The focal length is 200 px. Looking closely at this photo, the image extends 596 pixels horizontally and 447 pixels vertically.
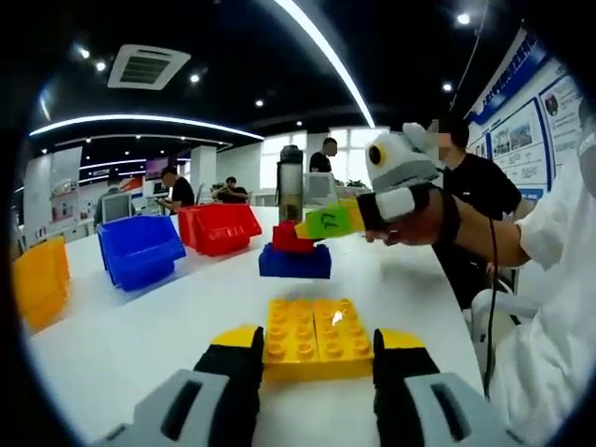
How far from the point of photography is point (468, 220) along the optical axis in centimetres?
19.5

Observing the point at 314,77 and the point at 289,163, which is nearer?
the point at 289,163

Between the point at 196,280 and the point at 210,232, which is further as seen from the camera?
the point at 210,232

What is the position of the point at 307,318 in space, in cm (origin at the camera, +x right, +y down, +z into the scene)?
(-0.2, 5.3, 12.9)

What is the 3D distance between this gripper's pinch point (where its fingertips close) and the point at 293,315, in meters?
0.013

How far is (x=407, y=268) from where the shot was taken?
0.269 meters

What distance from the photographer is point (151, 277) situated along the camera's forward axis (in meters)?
0.190

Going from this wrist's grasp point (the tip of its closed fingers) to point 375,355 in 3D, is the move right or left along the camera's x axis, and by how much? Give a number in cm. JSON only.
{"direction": "right", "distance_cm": 3.7}

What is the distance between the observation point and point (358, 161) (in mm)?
4568

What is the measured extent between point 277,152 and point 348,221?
585.5 cm

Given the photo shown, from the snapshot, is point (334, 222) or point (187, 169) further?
point (187, 169)

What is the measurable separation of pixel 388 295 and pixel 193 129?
564.0cm

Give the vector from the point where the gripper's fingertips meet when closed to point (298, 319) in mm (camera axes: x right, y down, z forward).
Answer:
(-6, 4, 3)

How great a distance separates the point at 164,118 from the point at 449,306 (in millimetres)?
4608

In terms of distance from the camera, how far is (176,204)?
1945 millimetres

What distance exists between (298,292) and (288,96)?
13.554ft

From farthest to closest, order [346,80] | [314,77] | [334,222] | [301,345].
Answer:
1. [314,77]
2. [346,80]
3. [334,222]
4. [301,345]

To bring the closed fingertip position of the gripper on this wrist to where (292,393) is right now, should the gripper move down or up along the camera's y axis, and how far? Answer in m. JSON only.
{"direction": "down", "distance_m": 0.037}

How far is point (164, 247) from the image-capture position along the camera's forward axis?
8.07 inches

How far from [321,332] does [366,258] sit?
0.219 meters

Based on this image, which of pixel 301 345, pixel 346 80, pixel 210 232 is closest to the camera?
pixel 301 345

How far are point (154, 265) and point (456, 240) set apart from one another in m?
0.392

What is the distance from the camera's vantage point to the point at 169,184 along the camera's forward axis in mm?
1973

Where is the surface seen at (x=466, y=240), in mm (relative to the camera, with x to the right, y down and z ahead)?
(209, 0, 205)

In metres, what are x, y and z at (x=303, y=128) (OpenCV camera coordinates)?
(-0.219, -3.116, 4.850)

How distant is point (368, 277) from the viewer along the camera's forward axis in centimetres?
24.4

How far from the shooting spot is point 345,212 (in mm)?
138
